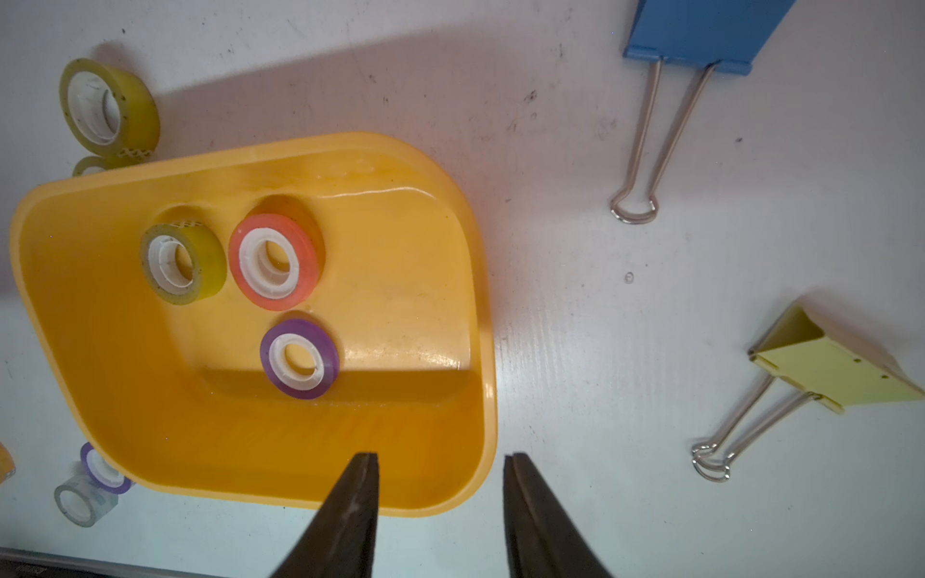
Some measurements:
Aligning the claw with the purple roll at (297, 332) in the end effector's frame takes 10.2 cm to the left and 3.1 cm down.
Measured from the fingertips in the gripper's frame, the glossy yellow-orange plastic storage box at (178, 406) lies 19.7 cm to the left, 8.7 cm down and 10.9 cm forward.
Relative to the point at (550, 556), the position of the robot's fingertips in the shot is higher.
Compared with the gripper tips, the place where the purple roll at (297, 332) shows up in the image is higher.
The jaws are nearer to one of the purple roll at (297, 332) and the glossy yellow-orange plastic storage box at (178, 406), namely the purple roll.
